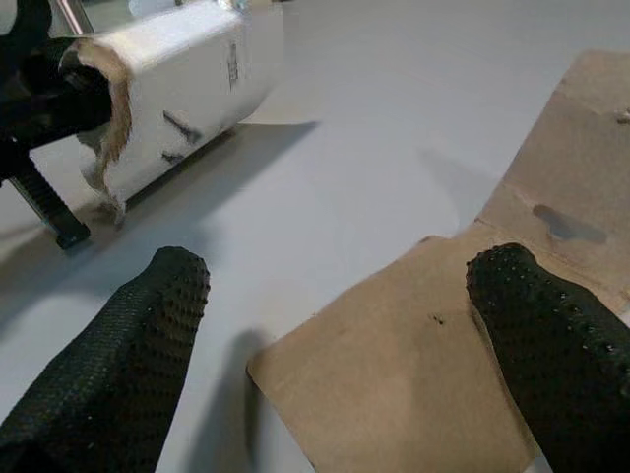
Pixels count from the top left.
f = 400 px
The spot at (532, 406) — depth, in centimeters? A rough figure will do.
8 centimeters.

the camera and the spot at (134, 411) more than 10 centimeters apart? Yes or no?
No.

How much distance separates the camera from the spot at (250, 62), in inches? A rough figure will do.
8 inches.

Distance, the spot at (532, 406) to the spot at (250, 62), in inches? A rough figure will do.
7 inches.

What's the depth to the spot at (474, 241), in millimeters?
146 millimeters.

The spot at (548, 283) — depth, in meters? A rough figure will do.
0.08 meters.

